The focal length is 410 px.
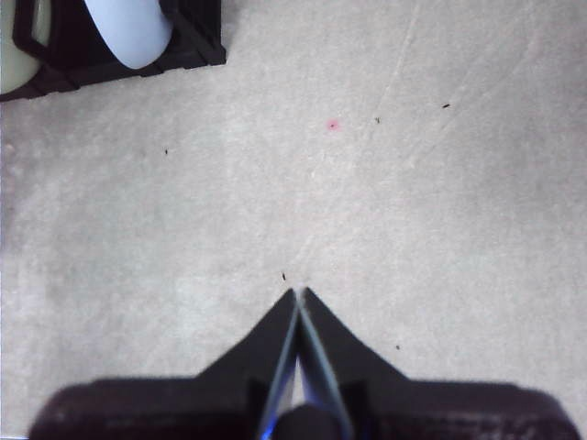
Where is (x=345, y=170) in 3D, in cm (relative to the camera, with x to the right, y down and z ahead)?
(3.6, -3.9, 33.5)

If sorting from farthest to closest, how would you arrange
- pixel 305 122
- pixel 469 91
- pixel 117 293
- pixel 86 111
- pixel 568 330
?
pixel 86 111 > pixel 117 293 > pixel 305 122 > pixel 469 91 > pixel 568 330

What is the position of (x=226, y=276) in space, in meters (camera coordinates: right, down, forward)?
(-0.064, 0.049, 0.352)

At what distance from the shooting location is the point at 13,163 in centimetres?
43.7

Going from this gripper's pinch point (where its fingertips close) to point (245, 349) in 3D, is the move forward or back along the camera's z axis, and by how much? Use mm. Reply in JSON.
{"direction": "back", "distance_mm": 44}

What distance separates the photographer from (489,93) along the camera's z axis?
1.024ft

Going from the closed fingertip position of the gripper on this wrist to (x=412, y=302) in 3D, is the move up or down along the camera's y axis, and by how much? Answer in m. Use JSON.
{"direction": "down", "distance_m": 0.037}

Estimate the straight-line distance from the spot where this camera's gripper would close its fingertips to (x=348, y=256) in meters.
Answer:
0.20

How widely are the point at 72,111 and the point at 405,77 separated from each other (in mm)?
330

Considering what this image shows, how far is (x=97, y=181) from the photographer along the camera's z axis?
403 mm

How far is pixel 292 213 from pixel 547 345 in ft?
0.67

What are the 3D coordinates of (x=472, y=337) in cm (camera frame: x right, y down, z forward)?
(12.1, 8.4, 29.3)

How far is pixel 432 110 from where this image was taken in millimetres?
322

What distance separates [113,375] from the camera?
0.37 meters

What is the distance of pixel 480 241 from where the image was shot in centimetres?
30.0

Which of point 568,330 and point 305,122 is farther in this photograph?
point 305,122

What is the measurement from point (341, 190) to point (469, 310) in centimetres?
13.0

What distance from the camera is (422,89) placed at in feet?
1.07

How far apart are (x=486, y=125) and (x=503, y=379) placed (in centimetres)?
18.2

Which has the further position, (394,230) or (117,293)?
(117,293)

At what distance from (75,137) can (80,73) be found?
62mm

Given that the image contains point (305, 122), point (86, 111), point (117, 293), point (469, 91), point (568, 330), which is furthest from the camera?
point (86, 111)

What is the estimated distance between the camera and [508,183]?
0.983 feet

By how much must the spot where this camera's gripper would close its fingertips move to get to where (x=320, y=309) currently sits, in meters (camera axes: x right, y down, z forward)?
(0.006, -0.001, -0.021)

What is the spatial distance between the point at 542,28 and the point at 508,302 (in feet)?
0.67

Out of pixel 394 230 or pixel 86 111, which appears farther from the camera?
pixel 86 111

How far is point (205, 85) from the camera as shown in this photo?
38.4cm
